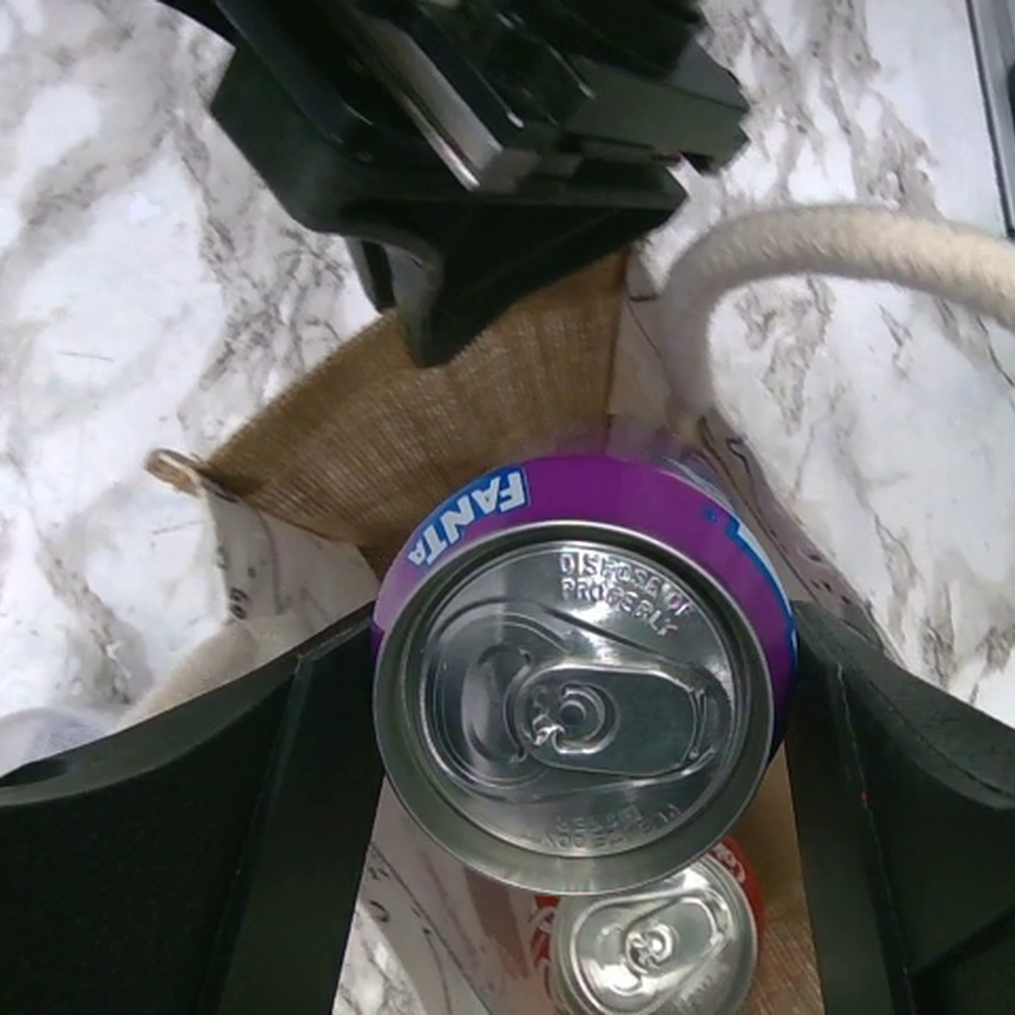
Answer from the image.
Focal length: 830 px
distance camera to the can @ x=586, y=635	4.5 in
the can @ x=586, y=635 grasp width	2.4 in
